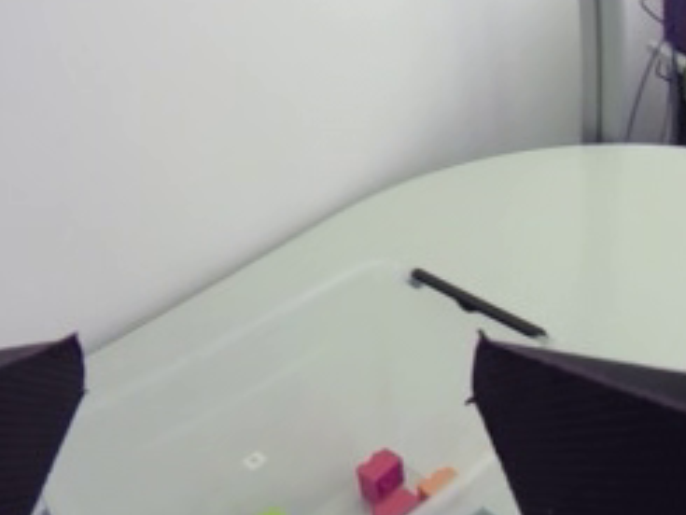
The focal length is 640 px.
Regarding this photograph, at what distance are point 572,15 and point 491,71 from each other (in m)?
0.357

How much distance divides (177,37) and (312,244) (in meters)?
0.317

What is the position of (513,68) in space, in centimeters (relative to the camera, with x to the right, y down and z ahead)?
(33.1, -35.1, 114.0)

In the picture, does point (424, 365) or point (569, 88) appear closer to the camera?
point (424, 365)

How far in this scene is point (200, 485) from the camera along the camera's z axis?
0.402 meters

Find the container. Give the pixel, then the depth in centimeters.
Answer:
[331, 365], 44.1 centimeters

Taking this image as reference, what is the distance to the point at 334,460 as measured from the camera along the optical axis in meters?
0.468

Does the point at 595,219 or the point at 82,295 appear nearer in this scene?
the point at 82,295

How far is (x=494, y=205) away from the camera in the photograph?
852 mm

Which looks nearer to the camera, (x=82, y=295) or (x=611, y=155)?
(x=82, y=295)

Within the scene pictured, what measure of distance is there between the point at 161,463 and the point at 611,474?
35.7 centimetres

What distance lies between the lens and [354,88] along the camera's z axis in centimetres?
86.9

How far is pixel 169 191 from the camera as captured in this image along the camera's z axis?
0.710m

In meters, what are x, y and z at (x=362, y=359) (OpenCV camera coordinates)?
(0.015, 0.074, 0.455)

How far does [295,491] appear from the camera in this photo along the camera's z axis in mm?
454

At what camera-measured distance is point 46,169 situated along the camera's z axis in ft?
1.945

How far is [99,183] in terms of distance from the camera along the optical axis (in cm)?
64.2

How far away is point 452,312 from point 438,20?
27.06 inches
